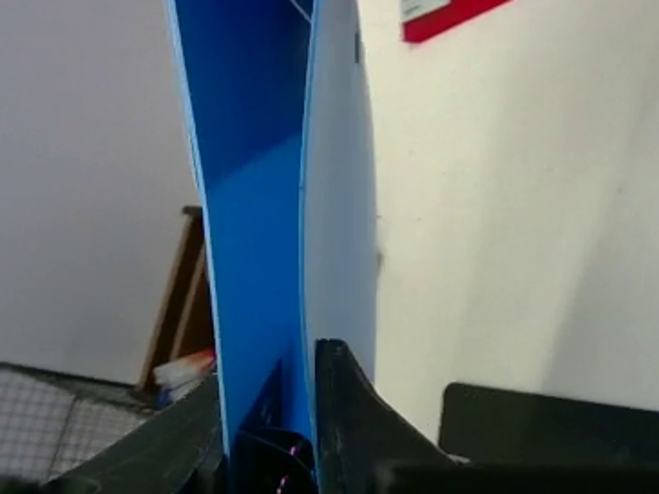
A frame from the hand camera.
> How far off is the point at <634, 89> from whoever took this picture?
56.0 cm
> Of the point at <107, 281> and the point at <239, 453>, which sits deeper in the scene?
the point at <107, 281>
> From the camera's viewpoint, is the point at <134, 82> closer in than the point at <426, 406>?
no
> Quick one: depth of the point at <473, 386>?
57.1 cm
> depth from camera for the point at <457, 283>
61.2 cm
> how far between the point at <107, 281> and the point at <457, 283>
36.8 cm
